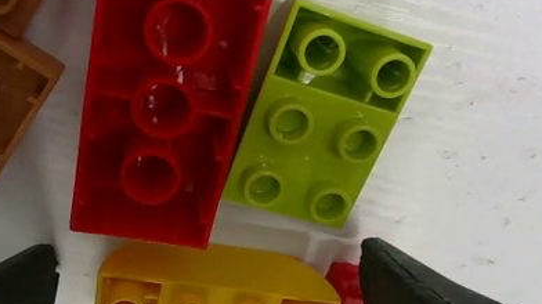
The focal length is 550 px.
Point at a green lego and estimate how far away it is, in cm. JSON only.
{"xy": [342, 75], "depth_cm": 11.9}
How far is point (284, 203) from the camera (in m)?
0.127
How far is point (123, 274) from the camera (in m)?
0.134
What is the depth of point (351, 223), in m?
0.155
